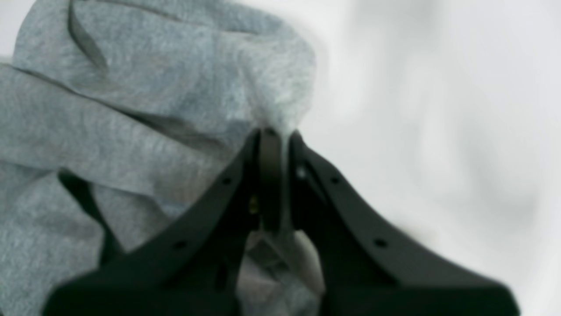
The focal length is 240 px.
Q: Depth order question: does the surface at (98, 67) come after the surface at (312, 16) going away from the camera?
A: nope
Q: How much greater is the camera distance to the surface at (479, 95) than to the surface at (7, 125), in meters? Leave out the unit.
A: 0.021
Q: Would you say the surface at (120, 59) is behind the surface at (305, 163), depth-wise, from the camera's view?
A: yep
Q: Let me know the depth of the surface at (185, 228). In meters, please. Leave out the unit.
A: 0.064
Q: What's the length of the vector from the surface at (98, 67) to the surface at (305, 163), in meters? Leave out the unit.
A: 0.132
